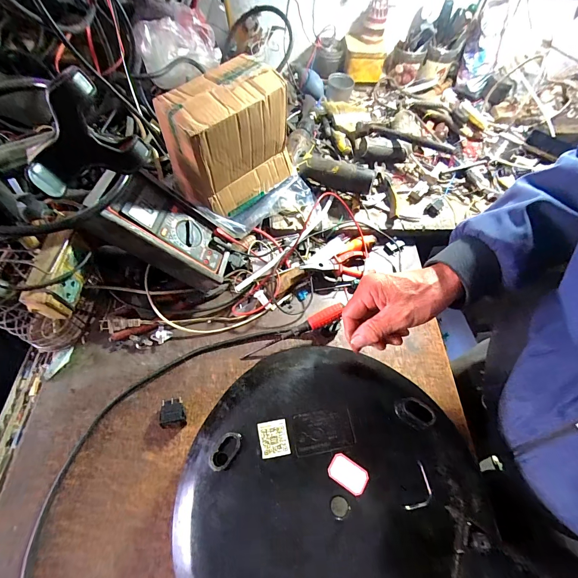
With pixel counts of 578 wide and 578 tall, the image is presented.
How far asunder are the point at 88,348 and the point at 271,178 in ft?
1.288

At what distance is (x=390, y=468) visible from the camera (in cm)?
33.0

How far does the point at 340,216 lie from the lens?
0.628m

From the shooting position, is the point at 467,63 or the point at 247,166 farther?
the point at 467,63

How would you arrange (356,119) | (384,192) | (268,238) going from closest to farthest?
1. (268,238)
2. (384,192)
3. (356,119)

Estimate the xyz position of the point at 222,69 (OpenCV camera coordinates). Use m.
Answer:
(-0.095, -0.313, 0.456)

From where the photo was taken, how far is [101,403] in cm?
44.1

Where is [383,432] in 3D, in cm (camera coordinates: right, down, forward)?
(10.0, 15.2, 34.0)

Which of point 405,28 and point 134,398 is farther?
point 405,28

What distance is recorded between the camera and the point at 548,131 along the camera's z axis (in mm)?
781

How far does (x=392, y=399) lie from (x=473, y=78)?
0.942m

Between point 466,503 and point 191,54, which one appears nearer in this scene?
point 466,503

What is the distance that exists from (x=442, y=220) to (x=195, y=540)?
62.8 centimetres

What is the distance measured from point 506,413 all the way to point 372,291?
0.199 m

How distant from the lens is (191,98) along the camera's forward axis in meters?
0.416

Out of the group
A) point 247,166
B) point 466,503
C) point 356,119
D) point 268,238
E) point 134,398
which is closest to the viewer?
point 466,503

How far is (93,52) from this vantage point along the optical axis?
20.63 inches

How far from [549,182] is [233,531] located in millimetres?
472

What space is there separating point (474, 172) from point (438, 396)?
1.606ft

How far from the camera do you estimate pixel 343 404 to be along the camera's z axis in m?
0.354

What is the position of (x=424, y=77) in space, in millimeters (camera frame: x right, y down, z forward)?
(371, -578, 877)

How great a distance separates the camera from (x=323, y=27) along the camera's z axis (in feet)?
2.731

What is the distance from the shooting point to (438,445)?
0.335 m
